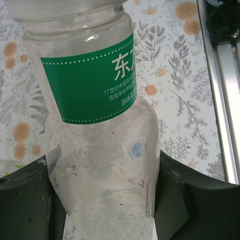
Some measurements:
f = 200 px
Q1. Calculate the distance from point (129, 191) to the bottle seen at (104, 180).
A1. 1.4 cm

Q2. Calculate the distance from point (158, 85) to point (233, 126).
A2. 13.7 cm

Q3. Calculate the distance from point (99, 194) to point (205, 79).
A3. 31.5 cm

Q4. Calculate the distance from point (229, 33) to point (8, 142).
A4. 46.7 cm

